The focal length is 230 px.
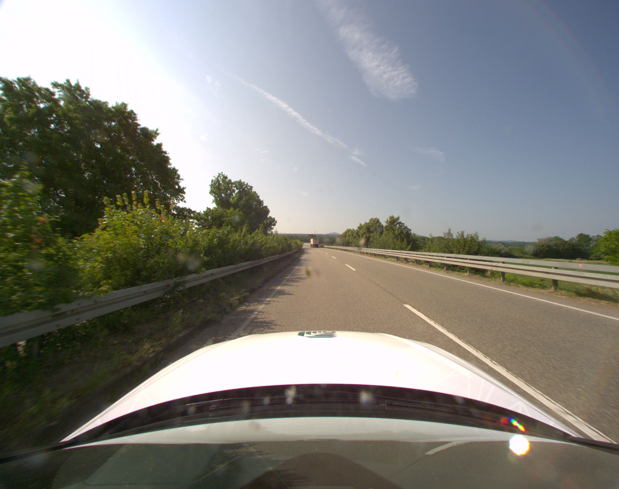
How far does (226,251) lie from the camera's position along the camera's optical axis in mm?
8611

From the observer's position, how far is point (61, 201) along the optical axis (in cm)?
1644

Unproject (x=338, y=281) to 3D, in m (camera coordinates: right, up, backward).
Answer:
(1.00, -1.54, -9.45)

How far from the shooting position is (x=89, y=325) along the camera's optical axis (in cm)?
331

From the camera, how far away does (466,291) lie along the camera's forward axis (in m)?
7.03

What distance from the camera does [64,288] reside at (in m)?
2.68

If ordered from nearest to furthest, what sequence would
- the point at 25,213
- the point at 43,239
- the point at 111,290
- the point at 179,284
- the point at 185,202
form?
the point at 43,239 → the point at 25,213 → the point at 111,290 → the point at 179,284 → the point at 185,202

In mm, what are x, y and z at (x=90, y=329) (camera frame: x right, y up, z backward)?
(-3312, -1272, -3441)

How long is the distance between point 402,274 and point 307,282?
4.75 metres

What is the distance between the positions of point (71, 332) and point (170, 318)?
1341 mm

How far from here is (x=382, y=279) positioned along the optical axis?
9870 millimetres

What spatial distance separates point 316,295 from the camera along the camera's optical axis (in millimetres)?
6913

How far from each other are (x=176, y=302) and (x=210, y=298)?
82cm

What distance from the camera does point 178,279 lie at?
4894 millimetres

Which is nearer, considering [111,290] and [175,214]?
[111,290]

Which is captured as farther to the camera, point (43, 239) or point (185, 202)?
point (185, 202)

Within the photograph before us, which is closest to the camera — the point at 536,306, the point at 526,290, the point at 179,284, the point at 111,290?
the point at 111,290

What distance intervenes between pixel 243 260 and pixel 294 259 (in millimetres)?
13713

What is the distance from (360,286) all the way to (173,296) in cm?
564

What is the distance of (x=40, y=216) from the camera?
276 cm

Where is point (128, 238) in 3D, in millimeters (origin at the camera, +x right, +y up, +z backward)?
(-3274, 86, -4086)

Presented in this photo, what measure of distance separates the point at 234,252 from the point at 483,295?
803cm

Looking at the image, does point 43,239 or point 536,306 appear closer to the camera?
point 43,239
